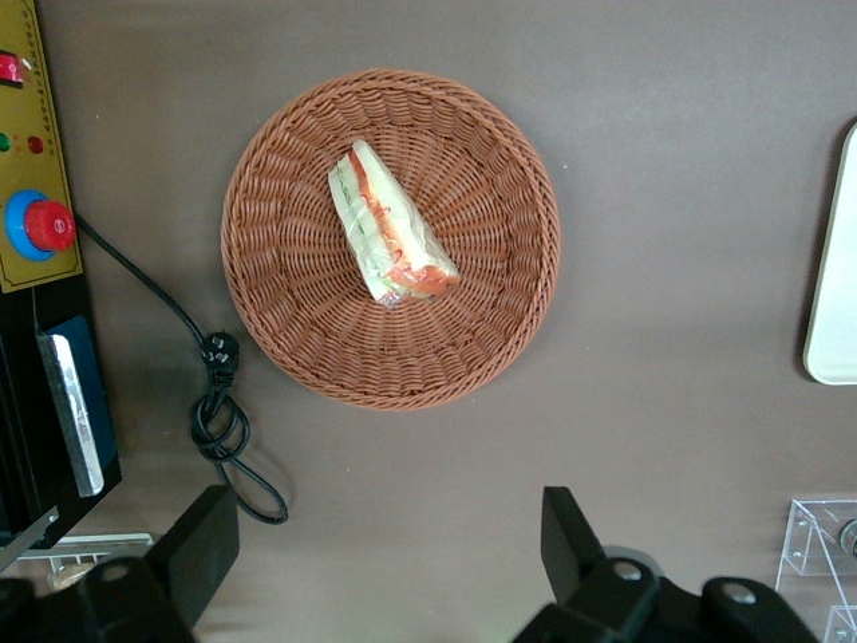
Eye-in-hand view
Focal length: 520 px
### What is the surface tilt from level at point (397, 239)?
about 43 deg

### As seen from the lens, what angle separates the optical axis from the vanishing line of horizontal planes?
about 75 deg

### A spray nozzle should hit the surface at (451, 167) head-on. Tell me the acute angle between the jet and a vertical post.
about 6 deg

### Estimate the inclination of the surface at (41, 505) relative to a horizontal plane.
about 84 deg

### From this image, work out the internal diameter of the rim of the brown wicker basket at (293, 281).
about 27.3 cm

